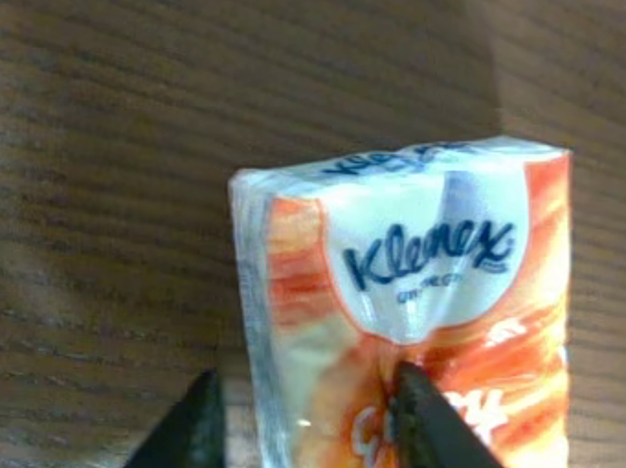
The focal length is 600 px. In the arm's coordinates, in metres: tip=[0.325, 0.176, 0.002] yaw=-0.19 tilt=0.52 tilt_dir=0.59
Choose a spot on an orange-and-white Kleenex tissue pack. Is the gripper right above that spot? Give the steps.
Orange-and-white Kleenex tissue pack: at (424, 309)
Going straight down, the gripper lands at: (298, 423)
Error right in the picture ≈ 0.015 m
Error up in the picture ≈ 0.020 m
Picture right, in the arm's axes = (cos(yaw), sin(yaw)) = (cos(-0.19), sin(-0.19)) = (0.982, -0.189)
Picture up, in the arm's axes = (-sin(yaw), cos(yaw)) = (0.189, 0.982)
Move = error right * picture right + error up * picture up = 0.015 * (0.982, -0.189) + 0.020 * (0.189, 0.982) = (0.019, 0.017) m
Goal = tip + move = (0.325, 0.176) + (0.019, 0.017) = (0.344, 0.193) m
Length of the move = sqrt(0.019^2 + 0.017^2) = 0.025 m
Lined up (within 0.02 m)? 0.025 >= 0.02, so no
